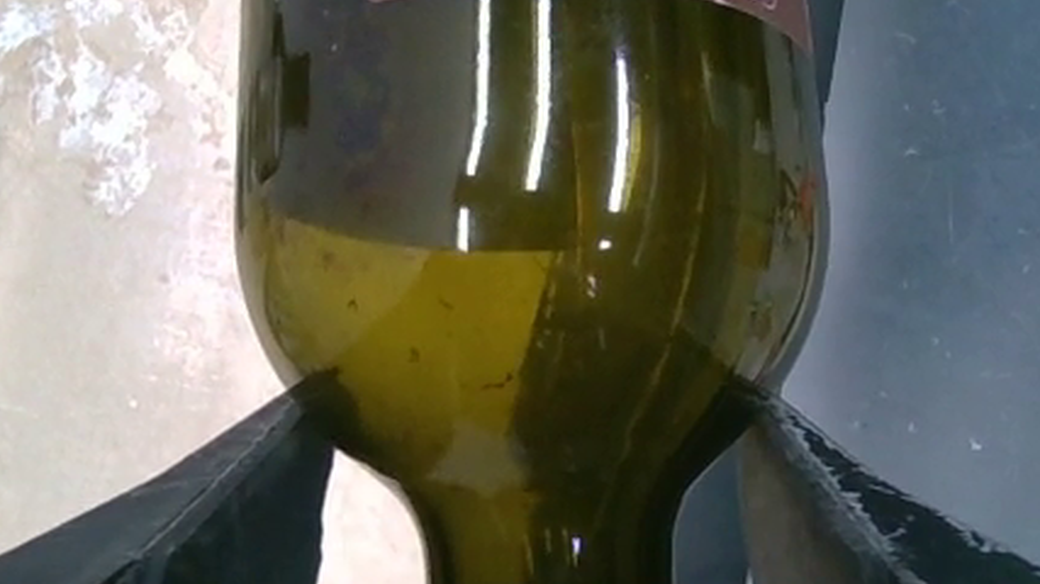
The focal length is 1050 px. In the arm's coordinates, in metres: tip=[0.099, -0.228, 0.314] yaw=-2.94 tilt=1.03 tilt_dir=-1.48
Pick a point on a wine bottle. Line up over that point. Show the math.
Wine bottle: at (532, 159)
Where the gripper would land: (532, 407)
Error right in the image ~ -0.008 m
Error up in the image ~ 0.024 m
Image right, in the arm's axes = (cos(yaw), sin(yaw)) = (cos(-2.94), sin(-2.94)) = (-0.980, -0.200)
Image up, in the arm's axes = (-sin(yaw), cos(yaw)) = (0.200, -0.980)
Move = error right * image right + error up * image up = -0.008 * (-0.980, -0.200) + 0.024 * (0.200, -0.980) = (0.013, -0.022) m
Goal = tip + move = (0.099, -0.228) + (0.013, -0.022) = (0.112, -0.250) m
Length of the move = sqrt(0.013**2 + (-0.022)**2) = 0.026 m
Lined up before the move (within 0.02 m)? 0.026 >= 0.02, so no
